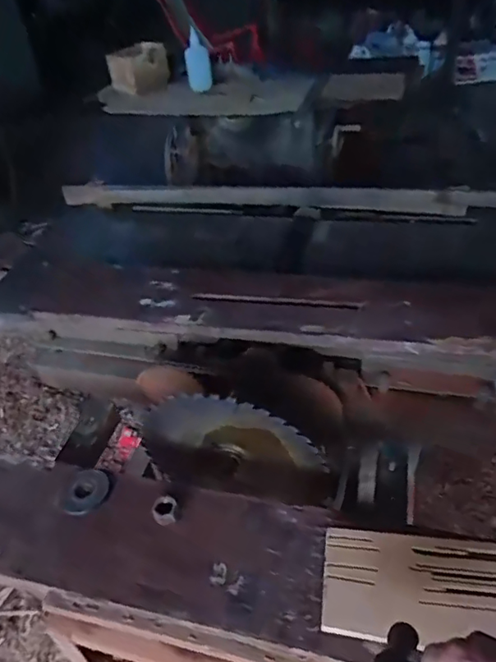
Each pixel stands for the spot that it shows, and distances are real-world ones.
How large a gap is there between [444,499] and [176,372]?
1007mm

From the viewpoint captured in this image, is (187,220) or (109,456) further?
(109,456)

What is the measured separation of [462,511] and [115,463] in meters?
1.169

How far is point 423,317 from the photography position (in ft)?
3.327

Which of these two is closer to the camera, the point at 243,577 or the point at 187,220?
the point at 243,577

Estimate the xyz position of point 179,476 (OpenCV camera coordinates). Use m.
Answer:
(-0.128, 0.272, 0.972)

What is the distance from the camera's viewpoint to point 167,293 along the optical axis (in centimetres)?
116.3

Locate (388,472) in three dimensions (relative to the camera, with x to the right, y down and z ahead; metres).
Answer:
(0.216, 0.217, 0.800)

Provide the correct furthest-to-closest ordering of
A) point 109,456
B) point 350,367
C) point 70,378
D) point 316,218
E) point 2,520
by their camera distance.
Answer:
point 109,456
point 316,218
point 70,378
point 350,367
point 2,520

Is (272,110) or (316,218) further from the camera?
(272,110)

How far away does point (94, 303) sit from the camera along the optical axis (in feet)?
3.876

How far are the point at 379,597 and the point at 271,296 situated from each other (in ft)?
2.049

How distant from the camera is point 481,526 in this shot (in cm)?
153.9

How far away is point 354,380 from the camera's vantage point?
101.8 cm

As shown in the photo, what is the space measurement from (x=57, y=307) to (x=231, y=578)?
2.463 ft

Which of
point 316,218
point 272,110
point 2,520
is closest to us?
point 2,520

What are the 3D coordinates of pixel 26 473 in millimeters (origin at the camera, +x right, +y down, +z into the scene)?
(-355, 228, 836)

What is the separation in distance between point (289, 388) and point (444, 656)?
1.898 ft

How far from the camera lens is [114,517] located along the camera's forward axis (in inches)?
29.65

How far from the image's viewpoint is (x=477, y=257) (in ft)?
5.861

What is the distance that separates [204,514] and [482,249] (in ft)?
4.954

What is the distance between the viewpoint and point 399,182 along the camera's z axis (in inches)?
99.26

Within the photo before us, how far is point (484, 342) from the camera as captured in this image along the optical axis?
0.904 m
